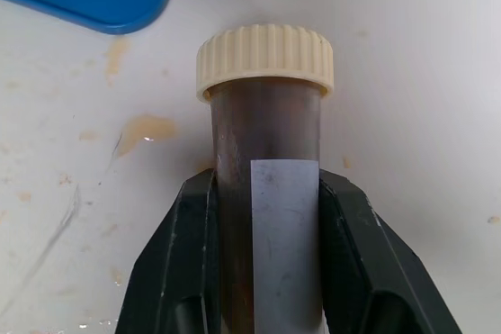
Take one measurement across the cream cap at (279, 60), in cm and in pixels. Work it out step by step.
Actual size: about 3.3 cm
Opposite edges: (197, 65), (332, 57)
Size in pixels = sqrt((332 - 197)^2 + (65 - 57)^2) = 135 px
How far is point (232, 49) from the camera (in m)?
0.079
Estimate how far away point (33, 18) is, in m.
0.109
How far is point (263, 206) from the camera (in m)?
0.075
